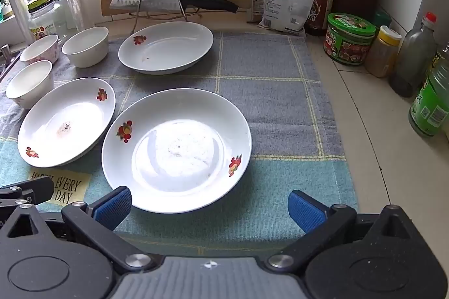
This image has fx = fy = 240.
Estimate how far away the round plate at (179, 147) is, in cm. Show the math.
Actual span ≈ 17.7 cm
Opposite edges: (101, 157), (251, 144)
Span in pixels = √((251 - 101)² + (157 - 144)²) = 151 px
Depth = focal length × actual span / span in pixels = 240 × 17.7 / 151 = 28.1 cm
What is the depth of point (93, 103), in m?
0.366
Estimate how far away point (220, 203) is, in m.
0.262
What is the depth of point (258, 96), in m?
0.365
